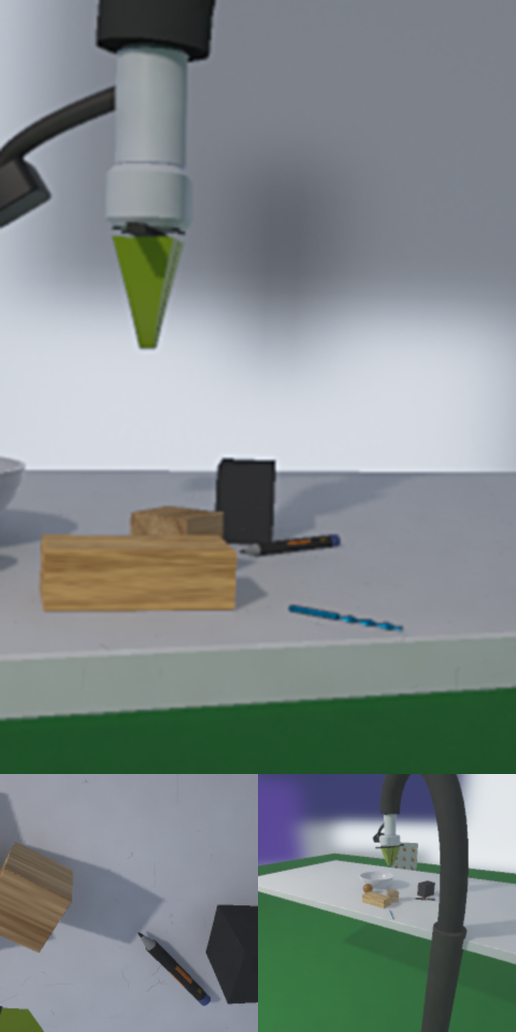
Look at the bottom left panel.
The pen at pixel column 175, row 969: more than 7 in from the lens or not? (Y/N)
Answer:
Y.
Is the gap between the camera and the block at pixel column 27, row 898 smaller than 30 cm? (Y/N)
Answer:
Y.
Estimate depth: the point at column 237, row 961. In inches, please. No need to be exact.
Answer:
9
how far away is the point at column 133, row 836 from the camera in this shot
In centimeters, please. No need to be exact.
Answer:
23
